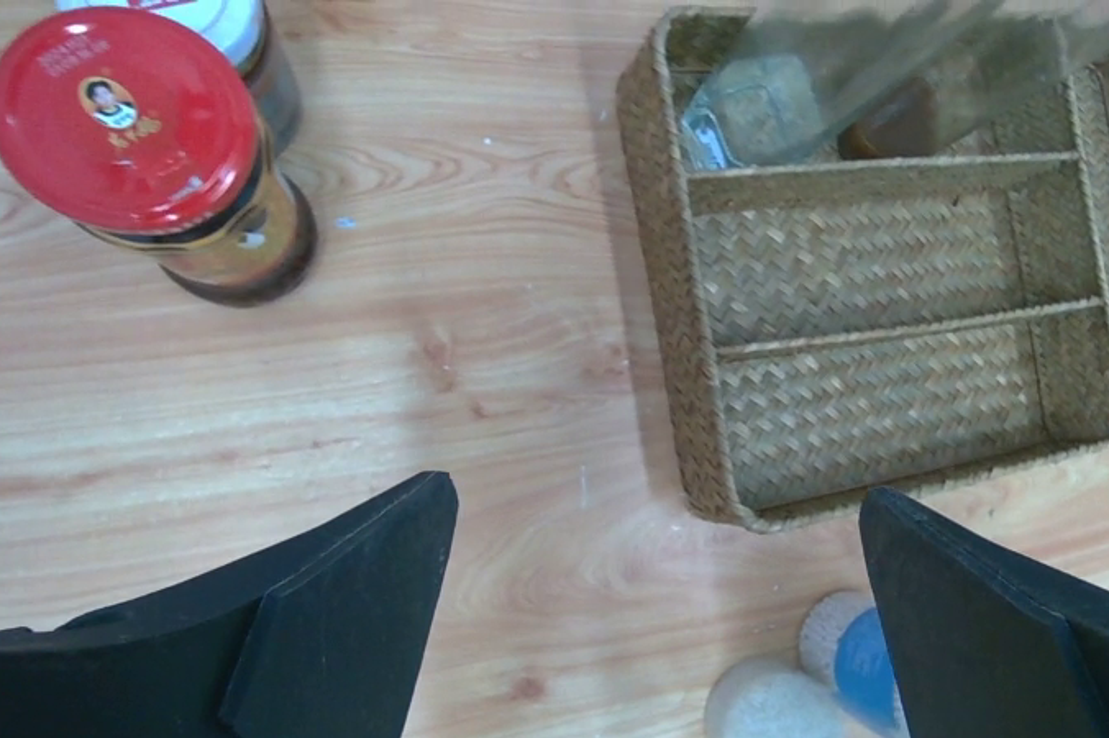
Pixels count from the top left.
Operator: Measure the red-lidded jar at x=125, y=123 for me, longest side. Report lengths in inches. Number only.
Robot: 5.0
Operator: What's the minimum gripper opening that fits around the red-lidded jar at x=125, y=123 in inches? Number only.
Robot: 2.5
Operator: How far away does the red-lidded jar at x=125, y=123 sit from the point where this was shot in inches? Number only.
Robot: 7.9
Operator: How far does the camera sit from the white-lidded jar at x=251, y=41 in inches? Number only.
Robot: 10.2
